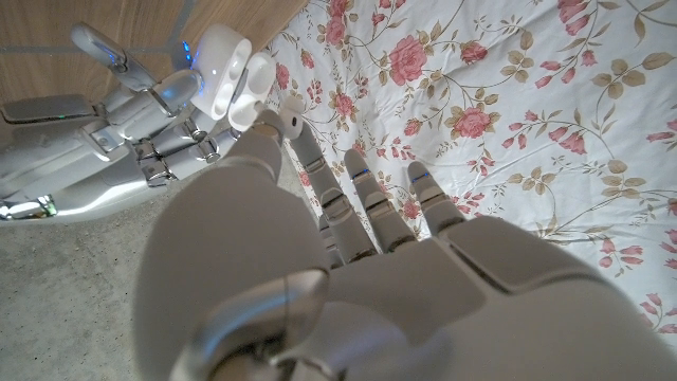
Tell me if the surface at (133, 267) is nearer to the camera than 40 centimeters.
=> No
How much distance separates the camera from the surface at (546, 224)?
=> It's roughly 46.6 centimeters from the lens.
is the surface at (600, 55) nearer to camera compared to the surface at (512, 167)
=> Yes
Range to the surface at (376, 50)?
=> 52.4 centimeters from the camera.
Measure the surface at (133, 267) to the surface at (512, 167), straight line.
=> They're about 87.6 centimeters apart.
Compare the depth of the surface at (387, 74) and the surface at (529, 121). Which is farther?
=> It's the surface at (387, 74).
